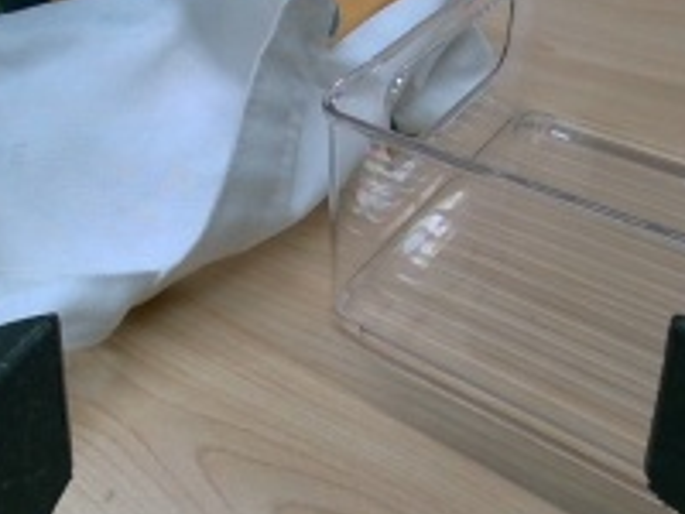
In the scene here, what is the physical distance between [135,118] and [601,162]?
18.5 cm

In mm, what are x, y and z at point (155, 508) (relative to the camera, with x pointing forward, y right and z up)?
(190, -49, -67)

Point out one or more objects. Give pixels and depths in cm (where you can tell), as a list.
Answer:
- bag [66, 152]: 27.4 cm
- tray [666, 221]

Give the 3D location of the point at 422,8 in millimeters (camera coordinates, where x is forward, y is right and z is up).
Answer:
(297, 31, 96)

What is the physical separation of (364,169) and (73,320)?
93mm

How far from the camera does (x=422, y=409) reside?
21.5cm

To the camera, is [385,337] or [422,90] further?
[422,90]

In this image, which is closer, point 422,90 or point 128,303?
point 128,303

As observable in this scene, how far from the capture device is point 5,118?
0.28 m

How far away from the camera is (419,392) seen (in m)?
0.22

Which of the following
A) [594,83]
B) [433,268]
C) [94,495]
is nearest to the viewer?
[94,495]

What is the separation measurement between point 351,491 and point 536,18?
0.20m

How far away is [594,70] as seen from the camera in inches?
14.47

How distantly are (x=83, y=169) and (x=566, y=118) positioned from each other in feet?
0.67

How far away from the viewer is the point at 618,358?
0.23 meters

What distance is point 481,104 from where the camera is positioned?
29.7 centimetres

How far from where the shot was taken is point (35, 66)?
0.29 m

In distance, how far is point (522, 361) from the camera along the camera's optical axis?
22.9 centimetres
